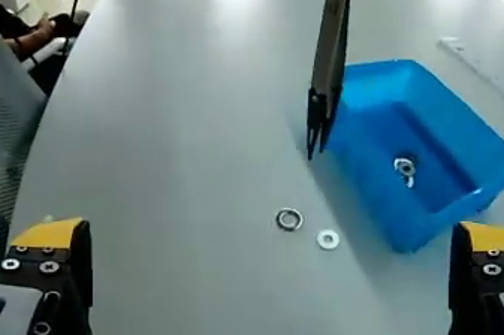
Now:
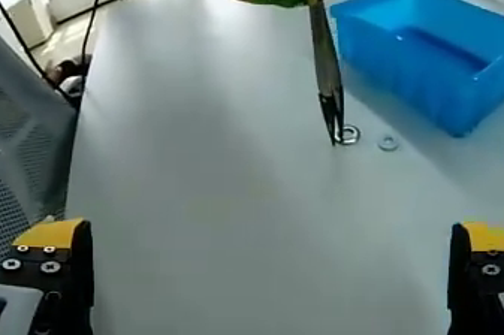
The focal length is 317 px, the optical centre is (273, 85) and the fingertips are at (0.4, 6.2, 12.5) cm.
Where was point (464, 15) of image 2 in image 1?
[455, 118]
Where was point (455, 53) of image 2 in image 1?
[434, 150]
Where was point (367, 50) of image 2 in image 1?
[341, 132]
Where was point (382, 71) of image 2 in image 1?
[350, 157]
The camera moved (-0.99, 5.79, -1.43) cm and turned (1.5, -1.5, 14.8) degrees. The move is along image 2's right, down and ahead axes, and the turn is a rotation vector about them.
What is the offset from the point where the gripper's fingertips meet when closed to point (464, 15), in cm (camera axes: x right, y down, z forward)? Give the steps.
Same point in image 1: (455, 118)
Lens distortion: too large to triangulate
Depth by eye ≈ 26.8 cm
Right of the camera ≈ 18.9 cm
Down from the camera ≈ -6.9 cm
Offset = (right, down, depth) − fingertips = (18.9, -6.9, 26.8) − (0.4, 6.2, 12.5) = (18.5, -13.1, 14.3) cm
Is that point where the fingertips would close? no
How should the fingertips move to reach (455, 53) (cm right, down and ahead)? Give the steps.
Same point in image 1: (434, 150)
Lens distortion: too large to triangulate
Depth by eye ≈ 28.2 cm
Right of the camera ≈ 18.4 cm
Down from the camera ≈ -3.3 cm
Offset = (right, down, depth) − fingertips = (18.4, -3.3, 28.2) − (0.4, 6.2, 12.5) = (18.0, -9.5, 15.7) cm
Is that point where the fingertips would close? no
